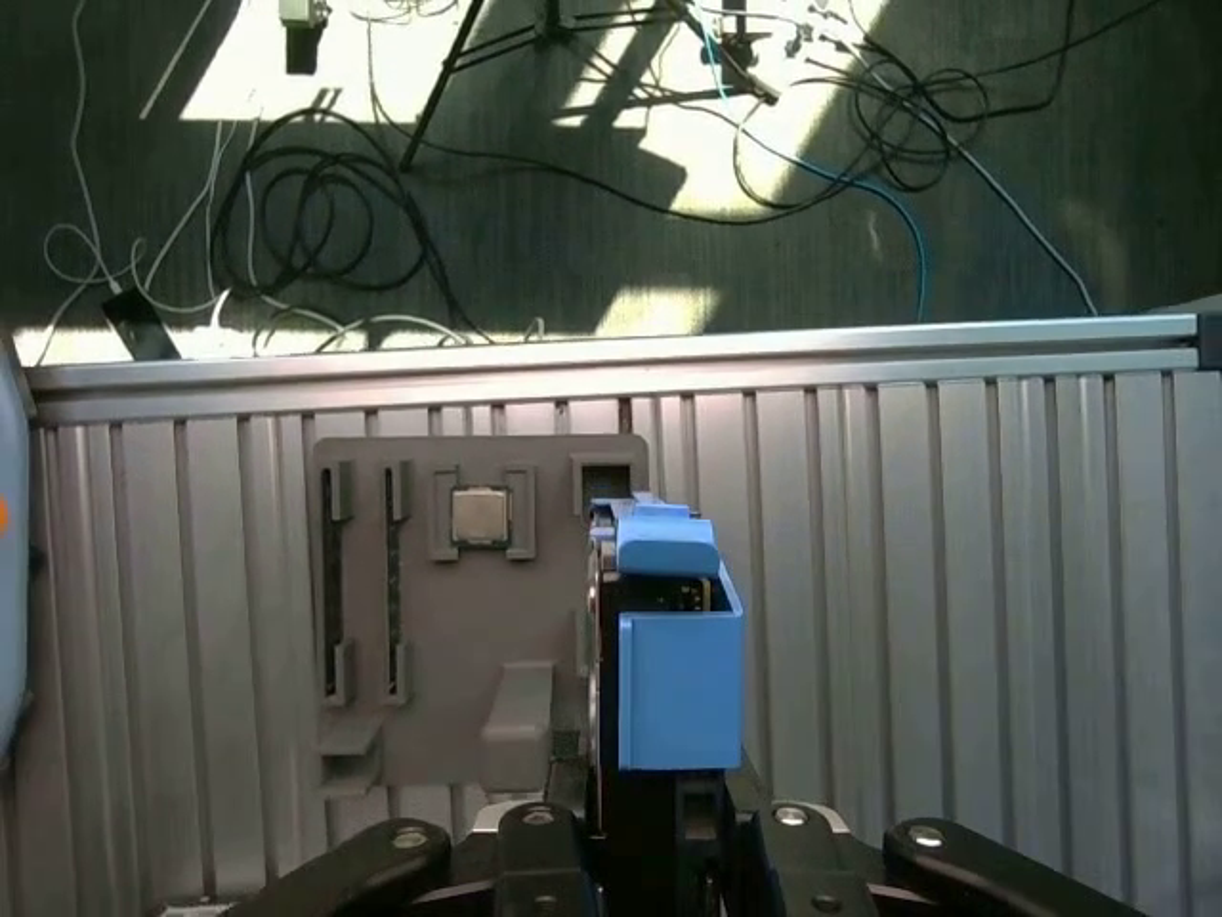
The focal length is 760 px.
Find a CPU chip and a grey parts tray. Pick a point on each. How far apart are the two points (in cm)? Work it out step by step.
CPU chip: at (480, 518), depth ≈ 45.7 cm
Grey parts tray: at (384, 575), depth ≈ 44.7 cm
Difference in the image plane ≈ 6.5 cm
Depth difference = 45.7 - 44.7 = 1.0 cm
Straight-line distance = √(difference in the image plane² + depth difference²) = √(6.5² + 1.0²) = 6.6 cm
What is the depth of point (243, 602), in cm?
47.2
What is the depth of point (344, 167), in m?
1.295
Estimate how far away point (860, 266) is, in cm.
132.9
